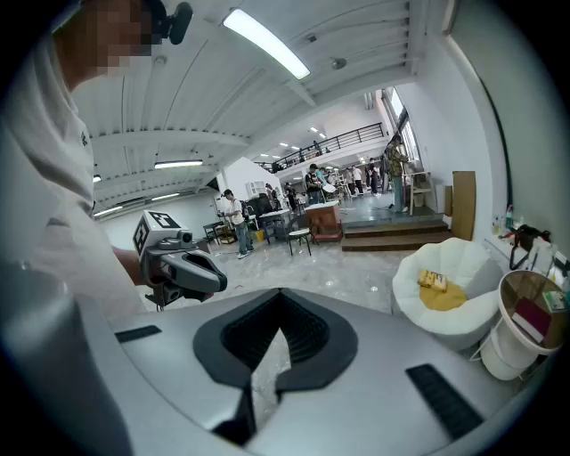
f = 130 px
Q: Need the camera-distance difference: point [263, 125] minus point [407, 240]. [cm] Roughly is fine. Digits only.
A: 112
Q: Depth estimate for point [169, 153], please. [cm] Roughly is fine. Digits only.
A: 250
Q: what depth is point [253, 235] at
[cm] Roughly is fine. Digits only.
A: 420
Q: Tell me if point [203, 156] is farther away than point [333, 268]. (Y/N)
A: Y.
